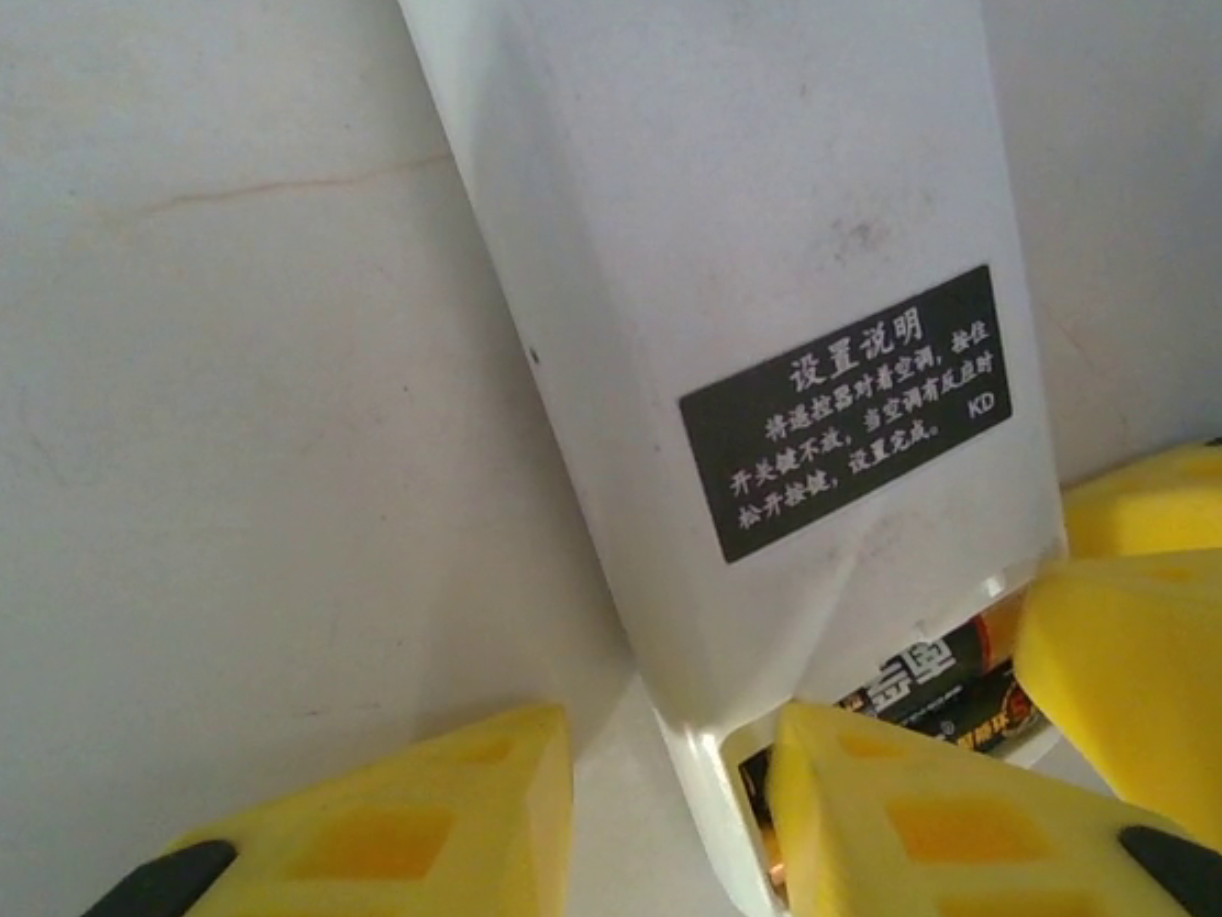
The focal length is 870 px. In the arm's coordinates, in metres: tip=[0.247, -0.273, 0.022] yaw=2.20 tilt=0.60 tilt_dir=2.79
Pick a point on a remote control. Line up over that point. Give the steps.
Remote control: at (772, 227)
Where the gripper would land: (674, 747)
Gap right in the image ≈ 0.004 m
Gap up in the image ≈ 0.054 m
Image right, in the arm's axes = (cos(yaw), sin(yaw)) = (cos(2.20), sin(2.20)) = (-0.589, 0.808)
Image up, in the arm's axes = (-sin(yaw), cos(yaw)) = (-0.808, -0.589)
Move = gap right · image right + gap up · image up = 0.004 · (-0.589, 0.808) + 0.054 · (-0.808, -0.589) = (-0.046, -0.029) m
Target = tip + move = (0.247, -0.273) + (-0.046, -0.029) = (0.201, -0.302) m
Length of the move = √((-0.046)² + (-0.029)²) = 0.054 m
Lined up before the move (within 0.02 m)? 0.054 ≥ 0.02, so no
